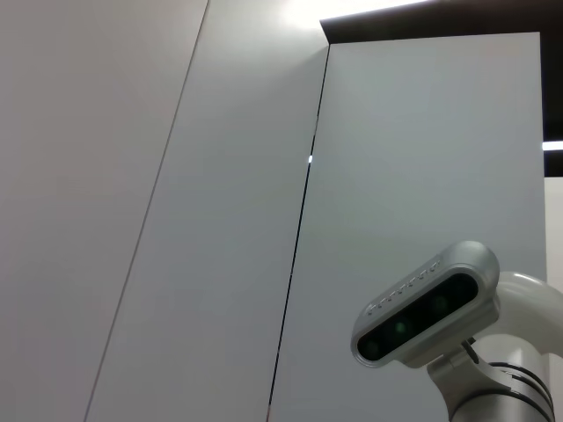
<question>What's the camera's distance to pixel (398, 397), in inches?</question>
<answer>roughly 31.5 inches</answer>
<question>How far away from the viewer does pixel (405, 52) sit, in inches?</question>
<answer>roughly 40.6 inches</answer>
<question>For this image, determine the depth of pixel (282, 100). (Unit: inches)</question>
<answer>roughly 35.6 inches</answer>
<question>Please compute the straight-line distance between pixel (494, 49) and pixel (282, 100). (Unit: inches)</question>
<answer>roughly 15.9 inches</answer>
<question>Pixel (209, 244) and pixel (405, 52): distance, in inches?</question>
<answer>roughly 23.1 inches</answer>
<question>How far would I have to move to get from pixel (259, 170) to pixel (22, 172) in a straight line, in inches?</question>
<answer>roughly 16.9 inches</answer>
